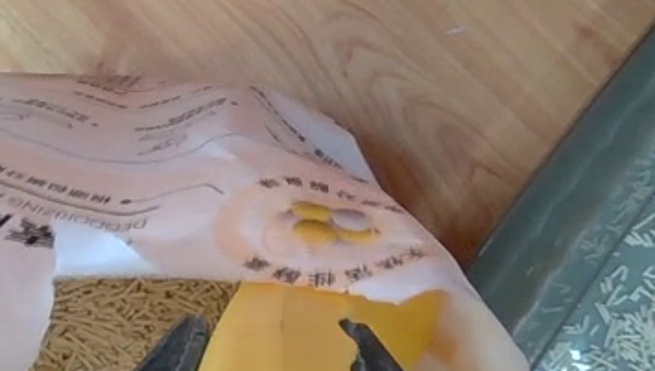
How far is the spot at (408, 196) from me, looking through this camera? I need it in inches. Somewhere near 13.4 inches.
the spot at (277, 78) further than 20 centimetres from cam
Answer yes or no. yes
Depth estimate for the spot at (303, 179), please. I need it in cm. 18.9 centimetres, roughly.
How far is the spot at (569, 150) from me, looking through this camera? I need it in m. Roughly 0.260 metres.
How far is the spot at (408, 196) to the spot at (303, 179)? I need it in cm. Best guess: 15.5 centimetres.
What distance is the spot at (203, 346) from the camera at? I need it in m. Somewhere near 0.130 metres.
